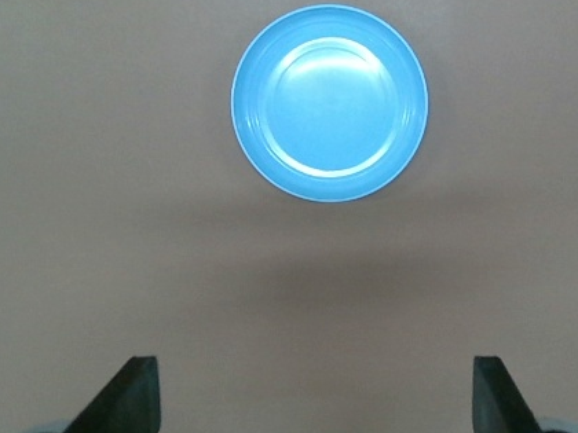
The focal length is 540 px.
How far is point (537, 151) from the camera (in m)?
0.569
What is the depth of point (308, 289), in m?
0.586
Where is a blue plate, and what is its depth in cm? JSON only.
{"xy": [329, 102], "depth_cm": 55.2}
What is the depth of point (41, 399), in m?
0.600
